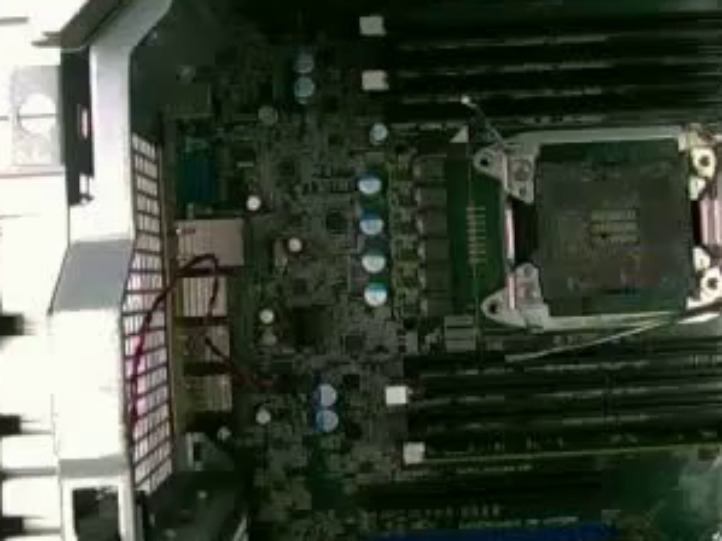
**Question:** Say the depth of the socket at 612,223. (in cm) A rough figure will do. Say it as you would aloud. Don't guess: give 'skip' if it isn't shown.
**Answer:** Thirty-six centimetres.

**Question:** Find the real distance, not the image one, between the spot at pixel 580,433 and the spot at pixel 667,228. (in cm) A rough figure will do. Say it as you would aloud.
**Answer:** Eight centimetres.

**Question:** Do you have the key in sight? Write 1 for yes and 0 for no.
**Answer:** 0

